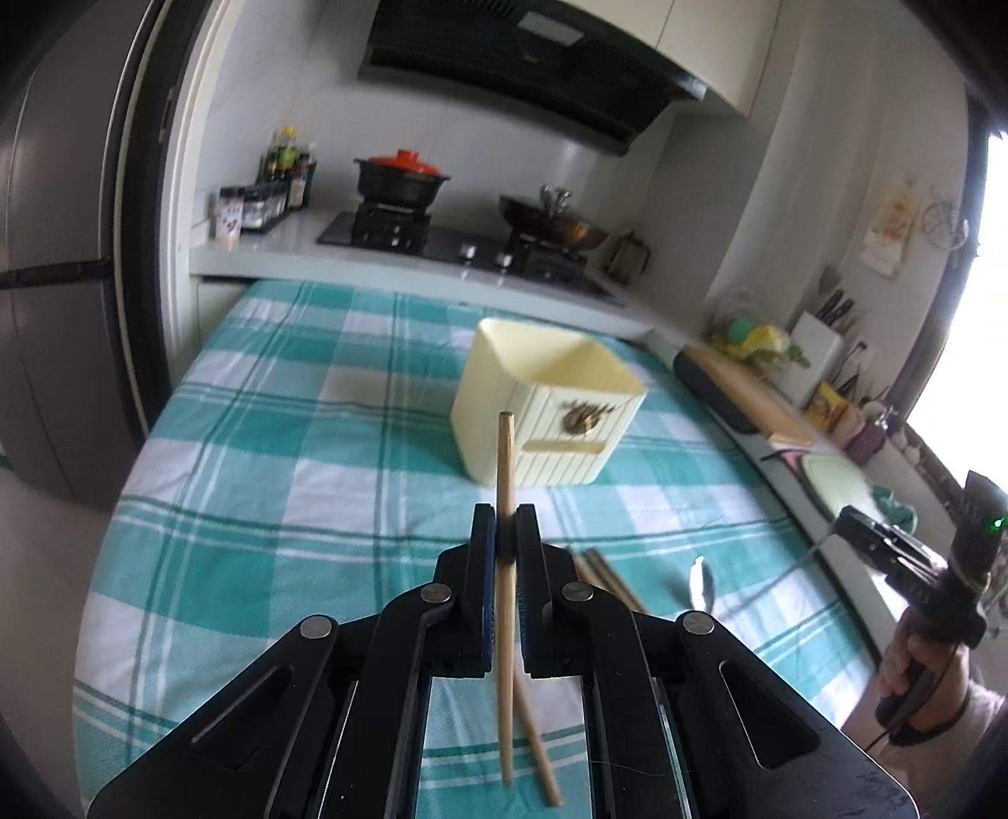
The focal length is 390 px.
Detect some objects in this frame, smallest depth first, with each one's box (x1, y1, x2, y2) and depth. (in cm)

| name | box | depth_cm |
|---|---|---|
| cream plastic box | [450, 319, 646, 486] | 33.7 |
| metal spoon | [689, 556, 716, 614] | 34.0 |
| seasoning bottle | [215, 186, 245, 247] | 52.3 |
| seasoning bottle | [243, 183, 270, 231] | 61.5 |
| wooden cutting board | [683, 345, 815, 447] | 64.4 |
| seasoning bottle | [257, 131, 281, 183] | 73.8 |
| seasoning bottle | [277, 125, 299, 180] | 75.3 |
| black pot | [355, 159, 450, 210] | 76.1 |
| gas stove | [317, 203, 616, 302] | 81.8 |
| seasoning bottle | [288, 152, 310, 210] | 84.3 |
| black pot | [498, 195, 608, 252] | 88.0 |
| metal kettle | [603, 231, 651, 285] | 124.4 |

